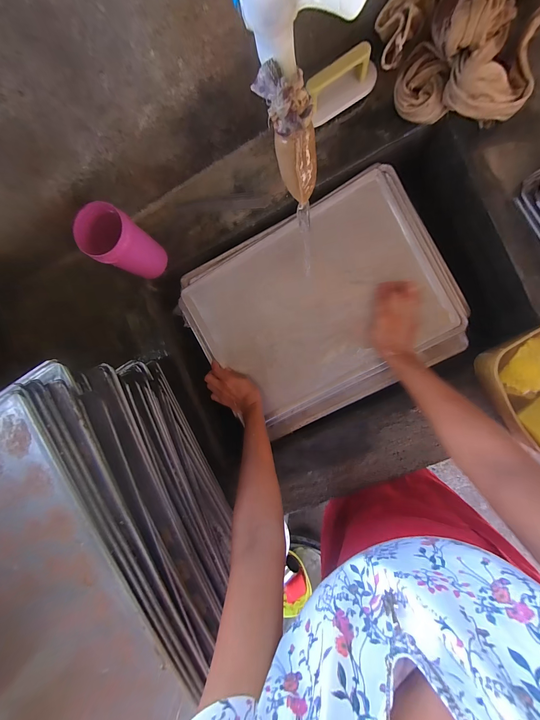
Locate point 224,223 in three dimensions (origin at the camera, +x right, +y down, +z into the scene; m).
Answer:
(-0.091, -0.273, 0.519)

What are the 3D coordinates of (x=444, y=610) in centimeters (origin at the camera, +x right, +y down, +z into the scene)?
(11.8, 16.9, 17.6)

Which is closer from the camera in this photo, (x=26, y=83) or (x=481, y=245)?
(x=26, y=83)

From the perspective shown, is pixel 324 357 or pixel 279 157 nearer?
pixel 279 157

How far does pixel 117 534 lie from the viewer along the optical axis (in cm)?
30.6

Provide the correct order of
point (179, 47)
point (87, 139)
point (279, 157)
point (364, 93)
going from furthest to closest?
point (364, 93)
point (87, 139)
point (179, 47)
point (279, 157)

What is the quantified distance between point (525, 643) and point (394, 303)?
42.3 centimetres

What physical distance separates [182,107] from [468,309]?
58.6 cm

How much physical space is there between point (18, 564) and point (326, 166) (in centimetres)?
76.3

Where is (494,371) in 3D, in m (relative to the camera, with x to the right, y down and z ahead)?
(0.344, 0.017, 0.400)

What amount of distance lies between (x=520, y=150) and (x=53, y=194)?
2.561 ft

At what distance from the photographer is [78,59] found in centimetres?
29.7

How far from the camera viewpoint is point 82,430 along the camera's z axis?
12.18 inches

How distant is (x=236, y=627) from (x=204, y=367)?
16.56 inches

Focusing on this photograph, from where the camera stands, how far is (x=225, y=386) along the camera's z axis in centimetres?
51.8

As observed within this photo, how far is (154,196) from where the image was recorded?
525 millimetres

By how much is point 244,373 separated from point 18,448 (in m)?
0.348

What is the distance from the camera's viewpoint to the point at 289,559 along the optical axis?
1.059 m

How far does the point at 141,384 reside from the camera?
16.86 inches

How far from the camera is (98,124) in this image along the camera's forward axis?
0.368 meters

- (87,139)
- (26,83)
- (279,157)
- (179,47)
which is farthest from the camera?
(87,139)

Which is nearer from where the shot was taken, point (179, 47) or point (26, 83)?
point (26, 83)

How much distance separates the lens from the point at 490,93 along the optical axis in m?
0.372
